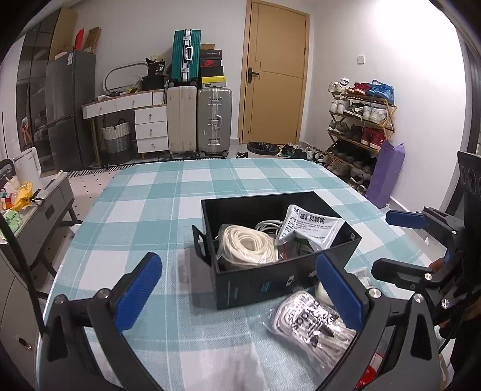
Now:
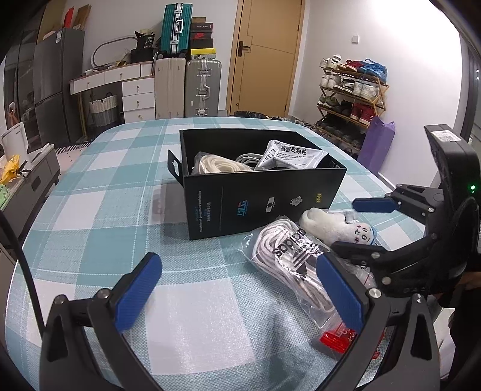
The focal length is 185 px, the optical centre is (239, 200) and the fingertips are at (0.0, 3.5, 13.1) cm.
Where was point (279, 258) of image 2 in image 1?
[296, 331]
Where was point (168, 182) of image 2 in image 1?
[191, 246]
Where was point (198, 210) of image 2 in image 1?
[227, 293]
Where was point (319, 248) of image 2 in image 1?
[330, 316]
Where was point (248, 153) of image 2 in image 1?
[268, 219]
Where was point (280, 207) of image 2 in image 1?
[298, 279]
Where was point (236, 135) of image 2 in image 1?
[256, 202]
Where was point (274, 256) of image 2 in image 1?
[292, 329]
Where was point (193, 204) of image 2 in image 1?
[223, 289]
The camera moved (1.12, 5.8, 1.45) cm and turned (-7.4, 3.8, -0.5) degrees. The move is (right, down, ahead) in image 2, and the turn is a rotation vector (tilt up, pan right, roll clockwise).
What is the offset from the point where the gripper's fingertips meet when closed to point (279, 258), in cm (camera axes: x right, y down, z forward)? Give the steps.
In image 1: (296, 331)
Lens distortion: too large to triangulate
Estimated depth ≈ 14.0 cm
Right of the camera ≈ 3.2 cm
Down from the camera ≈ 4.7 cm
From the fingertips = (right, down, depth) − fingertips = (3.2, 4.7, 14.0) − (0.0, 3.5, 13.1) = (3.2, 1.2, 0.9) cm
Between the fingers? maybe
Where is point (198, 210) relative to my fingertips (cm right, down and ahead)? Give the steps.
In image 1: (227, 293)
Lens distortion: too large to triangulate
Estimated depth ≈ 15.5 cm
Right of the camera = (x − centre x) × depth / focal length = (198 − 239) × 15.5 / 185 = -3.4 cm
Down from the camera = (y − centre y) × depth / focal length = (210 − 200) × 15.5 / 185 = 0.8 cm
From the fingertips = (right, down, depth) − fingertips = (-3.4, 0.8, 15.5) − (0.0, 3.5, 13.1) = (-3.4, -2.7, 2.4) cm
Between the fingers? no
